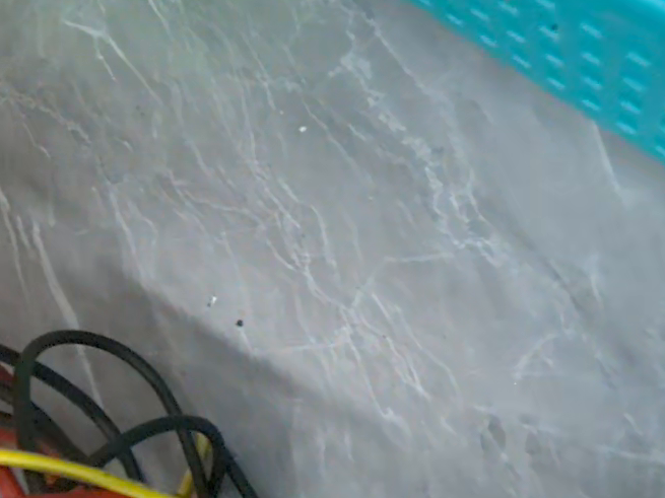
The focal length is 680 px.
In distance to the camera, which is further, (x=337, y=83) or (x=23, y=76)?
(x=23, y=76)

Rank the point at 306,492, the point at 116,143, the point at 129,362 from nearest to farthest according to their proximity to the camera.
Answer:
the point at 306,492 → the point at 129,362 → the point at 116,143

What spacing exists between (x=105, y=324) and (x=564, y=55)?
138mm

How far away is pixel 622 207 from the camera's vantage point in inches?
6.94

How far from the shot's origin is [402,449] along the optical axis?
17.0 centimetres

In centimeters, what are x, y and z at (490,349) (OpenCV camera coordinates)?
(4.2, 2.5, 17.3)

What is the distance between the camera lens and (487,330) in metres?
0.175

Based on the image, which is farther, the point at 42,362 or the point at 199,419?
the point at 42,362

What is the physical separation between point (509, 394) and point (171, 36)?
14.5cm

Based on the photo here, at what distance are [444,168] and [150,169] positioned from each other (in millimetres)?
86

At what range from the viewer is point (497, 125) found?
0.193m

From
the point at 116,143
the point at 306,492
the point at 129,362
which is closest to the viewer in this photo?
the point at 306,492

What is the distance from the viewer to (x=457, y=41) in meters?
0.204

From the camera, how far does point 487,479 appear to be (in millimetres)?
163

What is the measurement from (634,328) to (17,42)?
204 mm

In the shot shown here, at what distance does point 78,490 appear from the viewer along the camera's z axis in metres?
0.154

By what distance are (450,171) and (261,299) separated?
0.062 m

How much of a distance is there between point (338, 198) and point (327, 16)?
0.055 meters

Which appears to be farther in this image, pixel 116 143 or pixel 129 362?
pixel 116 143

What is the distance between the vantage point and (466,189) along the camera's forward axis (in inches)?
7.43

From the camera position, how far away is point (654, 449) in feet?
0.508

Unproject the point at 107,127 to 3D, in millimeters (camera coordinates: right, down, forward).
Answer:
(-64, -32, 222)

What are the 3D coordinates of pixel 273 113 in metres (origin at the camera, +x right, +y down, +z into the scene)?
(-0.015, -0.036, 0.211)
